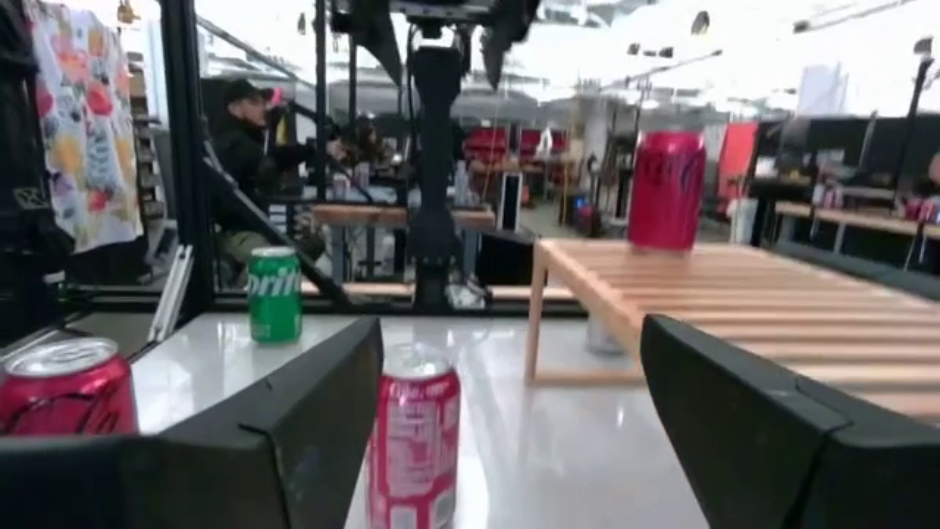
The separation between the fingertips and the red canned beverage located at column 416, row 432 measures twenty-two centimetres.
